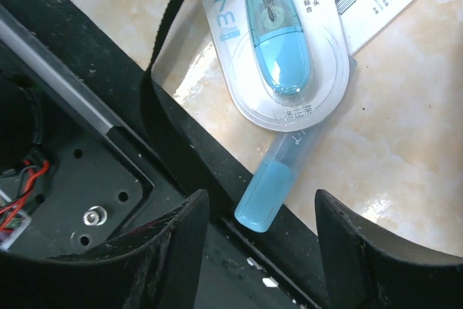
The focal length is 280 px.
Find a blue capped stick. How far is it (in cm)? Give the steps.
Position in the image: (270, 193)
Edges: (247, 228), (300, 130)
Size in the image = sqrt((300 - 247)**2 + (228 - 130)**2) = 111 px
Physical size ~ 6.6 cm
Depth = focal length * physical size / size in the image = 280 * 6.6 / 111 = 16.6 cm
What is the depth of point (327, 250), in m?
0.116
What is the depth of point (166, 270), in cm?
8.2
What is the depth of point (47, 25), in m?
0.186
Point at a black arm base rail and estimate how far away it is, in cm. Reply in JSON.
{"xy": [80, 167], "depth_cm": 17.8}
